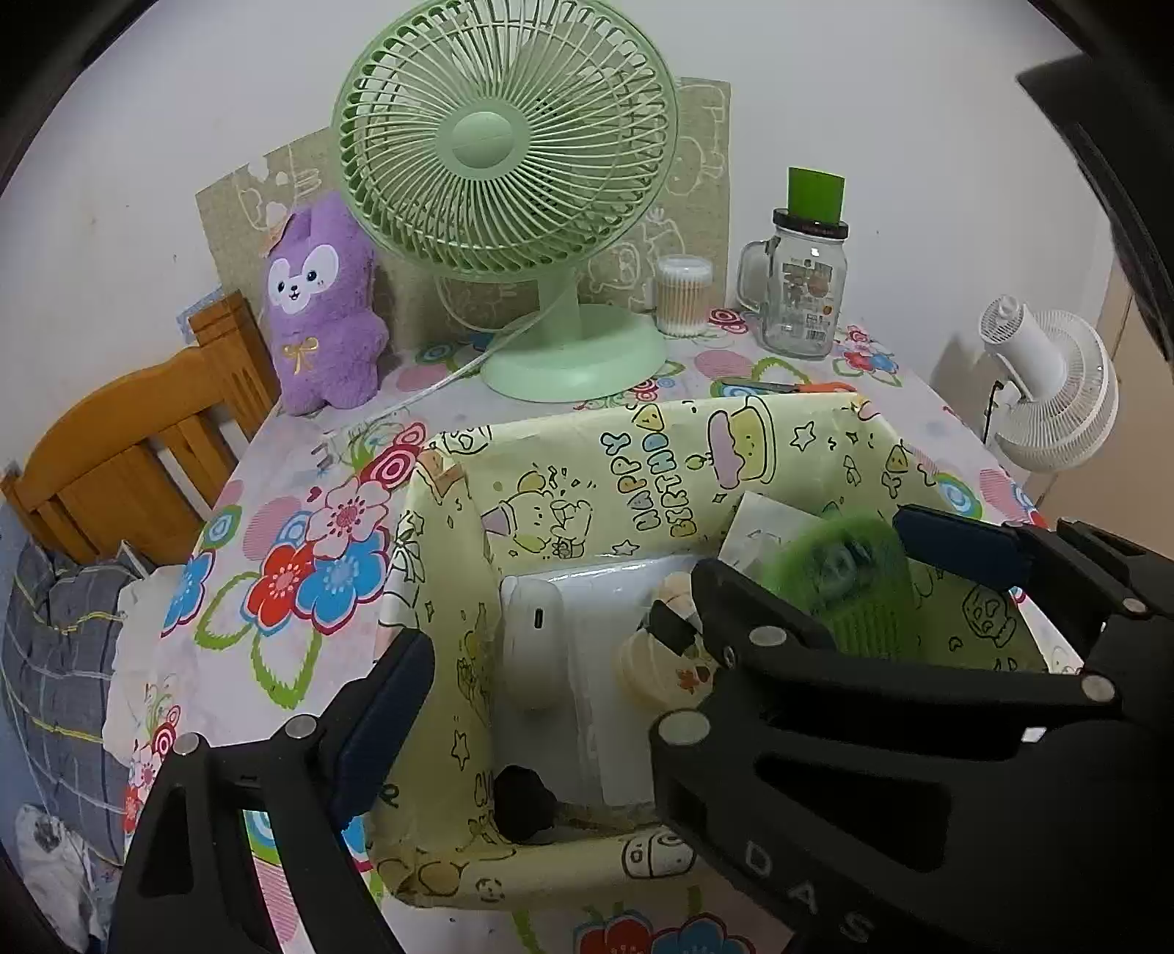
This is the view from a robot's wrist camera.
Question: If a lid made to fit the white oblong case at x=533, y=646 were put over the purple plush, would it be too small?
A. yes B. no
Answer: A

Question: Numbering them 1 and 2 from the left in this photo, which gets number 1, the green panda speaker or the purple plush?
A. the green panda speaker B. the purple plush
Answer: B

Question: If a spotlight sweeping sideways lit the purple plush first and then the green panda speaker, which way was it moving, left or right?
A. left B. right
Answer: B

Question: Would a sleeve tailored to the white oblong case at x=533, y=646 be too loose on the purple plush?
A. no B. yes
Answer: A

